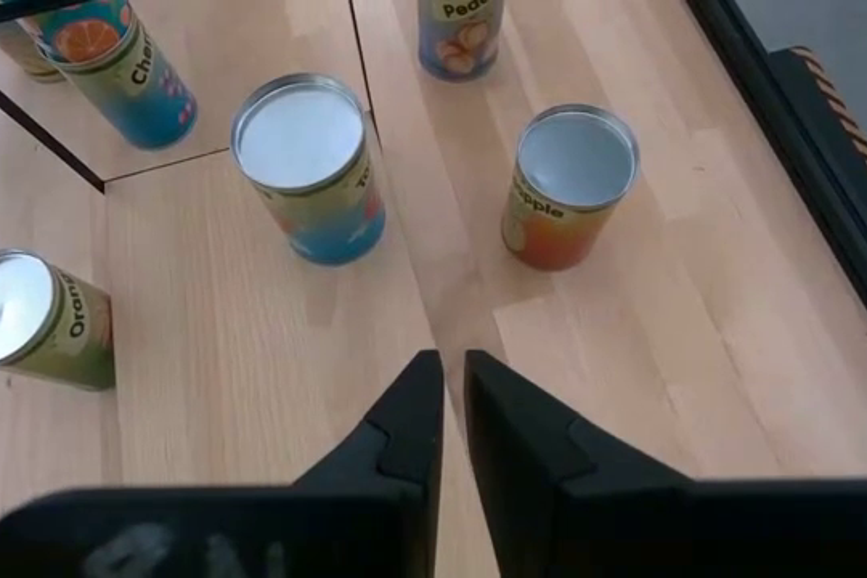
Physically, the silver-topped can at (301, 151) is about 0.110 m in length.
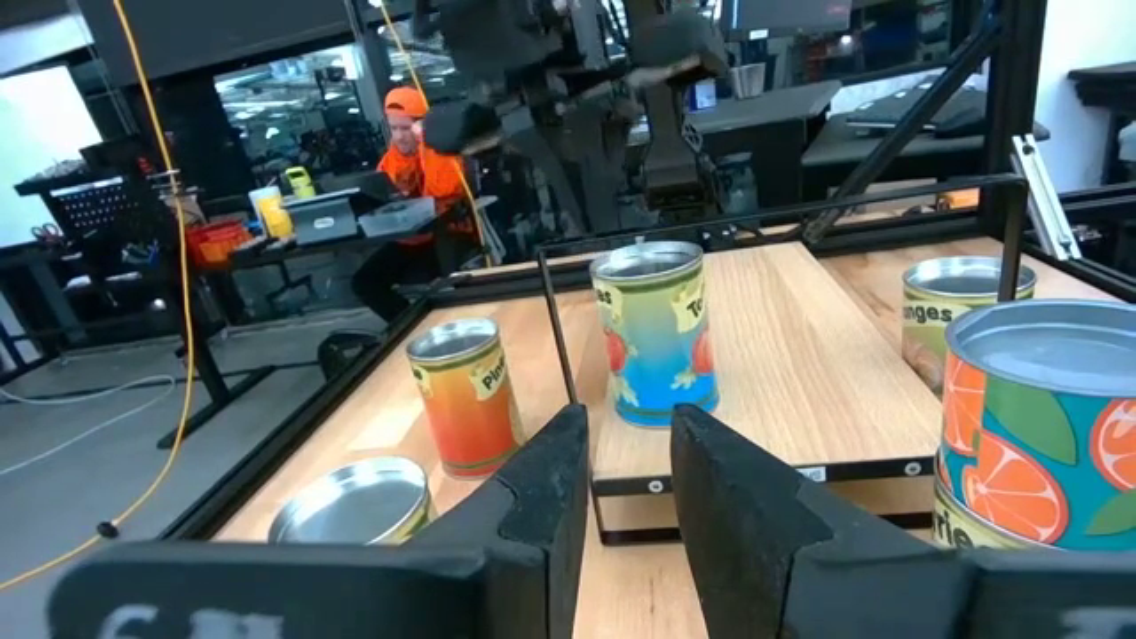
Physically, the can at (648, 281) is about 0.112 m in length.
